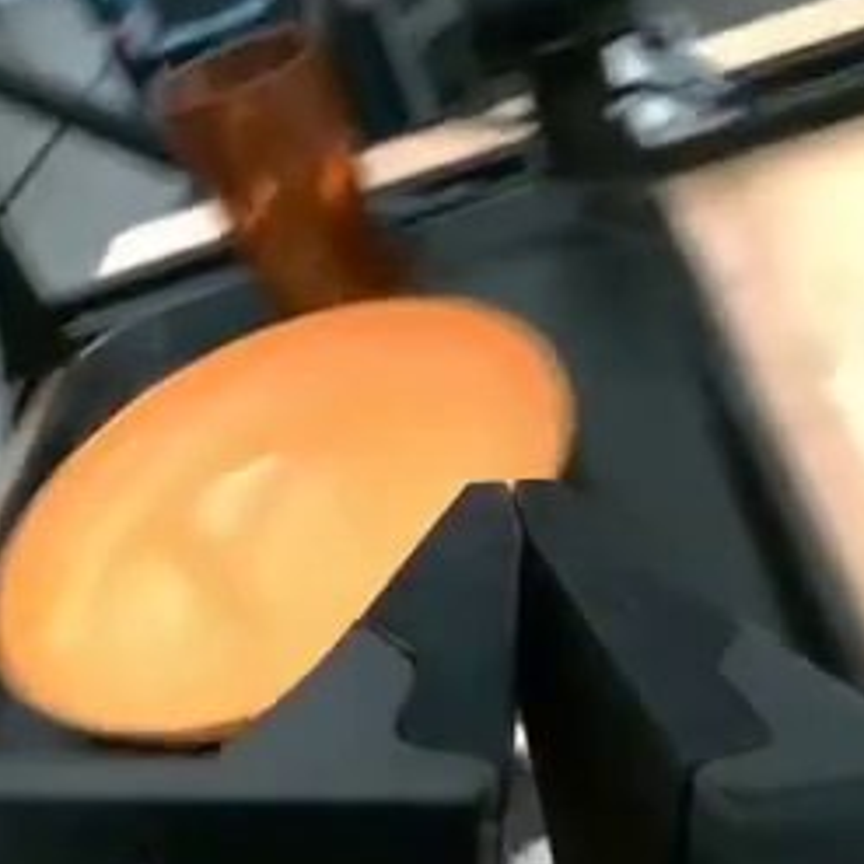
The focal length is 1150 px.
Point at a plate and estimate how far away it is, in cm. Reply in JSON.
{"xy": [267, 519], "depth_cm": 49.6}
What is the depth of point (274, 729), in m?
0.061
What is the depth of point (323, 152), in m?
0.540
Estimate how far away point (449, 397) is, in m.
0.498
